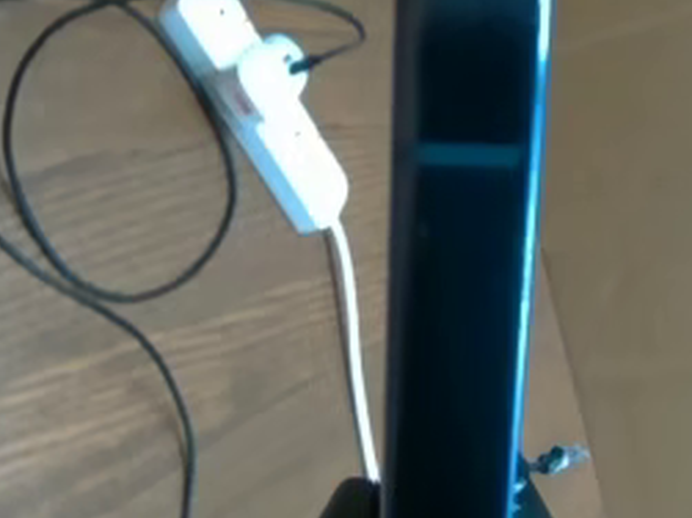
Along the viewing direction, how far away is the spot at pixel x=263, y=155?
roughly 677mm
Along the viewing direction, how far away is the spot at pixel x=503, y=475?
roughly 68mm
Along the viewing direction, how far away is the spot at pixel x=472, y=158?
roughly 62mm
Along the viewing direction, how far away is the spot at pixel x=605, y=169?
roughly 1001mm
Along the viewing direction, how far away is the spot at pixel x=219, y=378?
roughly 626mm
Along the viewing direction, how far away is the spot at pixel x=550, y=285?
roughly 1068mm
